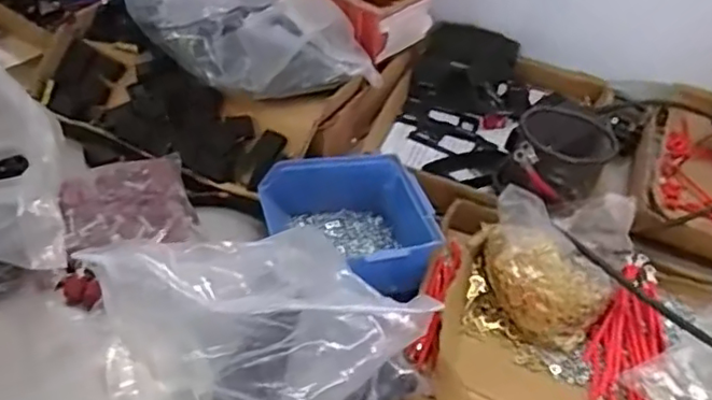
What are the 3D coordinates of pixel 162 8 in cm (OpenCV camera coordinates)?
(-19.9, -19.7, 64.4)

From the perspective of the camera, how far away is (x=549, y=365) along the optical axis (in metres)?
0.52

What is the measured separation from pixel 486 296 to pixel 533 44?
2.040 ft

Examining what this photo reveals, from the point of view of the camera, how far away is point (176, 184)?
596 millimetres

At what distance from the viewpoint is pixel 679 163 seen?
0.76m

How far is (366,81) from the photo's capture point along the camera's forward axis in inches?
27.88

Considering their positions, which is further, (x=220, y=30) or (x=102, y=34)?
(x=102, y=34)

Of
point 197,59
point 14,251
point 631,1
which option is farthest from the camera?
point 631,1

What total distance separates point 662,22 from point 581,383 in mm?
716

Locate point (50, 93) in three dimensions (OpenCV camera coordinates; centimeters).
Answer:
(-33.4, -11.7, 67.8)

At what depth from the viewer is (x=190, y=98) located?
2.151 feet

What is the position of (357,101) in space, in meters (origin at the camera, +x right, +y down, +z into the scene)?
(0.000, -0.107, 0.702)

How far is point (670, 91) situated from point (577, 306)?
0.41 metres

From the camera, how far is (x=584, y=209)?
595mm

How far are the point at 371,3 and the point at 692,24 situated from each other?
559mm

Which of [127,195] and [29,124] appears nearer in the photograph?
[29,124]

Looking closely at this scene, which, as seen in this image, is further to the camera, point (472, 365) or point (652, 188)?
point (652, 188)

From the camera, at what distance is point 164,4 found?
64.3 centimetres

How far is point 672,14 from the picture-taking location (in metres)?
1.01

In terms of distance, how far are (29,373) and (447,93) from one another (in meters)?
0.56

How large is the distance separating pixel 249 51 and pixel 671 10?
2.321 feet

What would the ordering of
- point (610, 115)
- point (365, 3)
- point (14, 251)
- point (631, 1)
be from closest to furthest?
1. point (14, 251)
2. point (365, 3)
3. point (610, 115)
4. point (631, 1)

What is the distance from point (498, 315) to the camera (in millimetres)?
552
